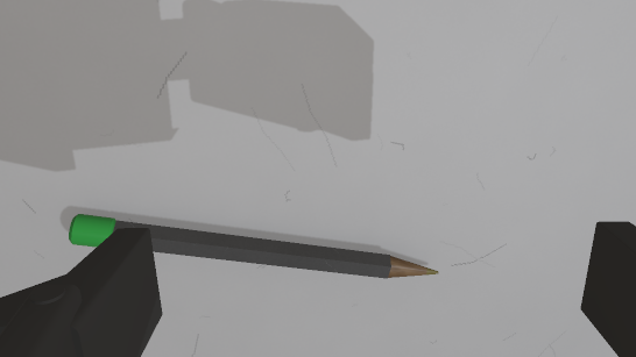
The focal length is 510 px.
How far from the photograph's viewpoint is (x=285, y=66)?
148 mm

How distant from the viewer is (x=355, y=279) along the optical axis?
181mm

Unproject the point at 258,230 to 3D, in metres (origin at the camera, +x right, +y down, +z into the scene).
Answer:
(-0.020, 0.017, 0.168)

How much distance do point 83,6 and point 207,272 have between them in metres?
0.089

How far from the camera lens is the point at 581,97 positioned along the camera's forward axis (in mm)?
165

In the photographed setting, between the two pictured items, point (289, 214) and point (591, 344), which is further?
point (591, 344)

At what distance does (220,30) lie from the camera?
142mm

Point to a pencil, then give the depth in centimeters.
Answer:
(248, 249), 16.0 centimeters

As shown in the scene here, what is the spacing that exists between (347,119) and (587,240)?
10.6 cm

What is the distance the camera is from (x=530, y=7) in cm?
15.1

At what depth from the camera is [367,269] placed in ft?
0.555

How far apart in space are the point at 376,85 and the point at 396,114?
0.012 meters

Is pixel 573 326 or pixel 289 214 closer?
pixel 289 214

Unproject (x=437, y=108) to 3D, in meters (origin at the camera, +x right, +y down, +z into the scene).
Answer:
(0.038, -0.022, 0.160)

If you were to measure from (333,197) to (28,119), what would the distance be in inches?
3.65

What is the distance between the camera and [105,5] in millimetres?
135

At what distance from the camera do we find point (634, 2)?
0.155 m
